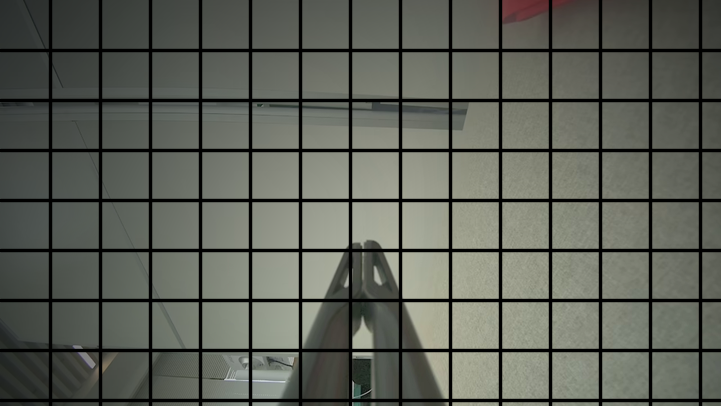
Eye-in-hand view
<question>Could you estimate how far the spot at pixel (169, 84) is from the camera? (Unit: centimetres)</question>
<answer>63.4 centimeters.</answer>
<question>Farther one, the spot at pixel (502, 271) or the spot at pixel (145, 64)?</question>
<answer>The spot at pixel (145, 64).</answer>
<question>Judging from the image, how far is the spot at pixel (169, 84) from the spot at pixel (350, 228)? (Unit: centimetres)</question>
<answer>58.3 centimeters.</answer>
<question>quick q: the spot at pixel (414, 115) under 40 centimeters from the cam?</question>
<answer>No.</answer>
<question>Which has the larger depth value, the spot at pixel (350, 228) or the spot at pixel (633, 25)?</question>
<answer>The spot at pixel (350, 228).</answer>
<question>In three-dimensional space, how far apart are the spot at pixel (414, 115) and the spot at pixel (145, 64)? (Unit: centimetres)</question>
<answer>63.2 centimeters.</answer>
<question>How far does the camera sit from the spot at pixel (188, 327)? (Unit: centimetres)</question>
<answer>107.7 centimeters.</answer>
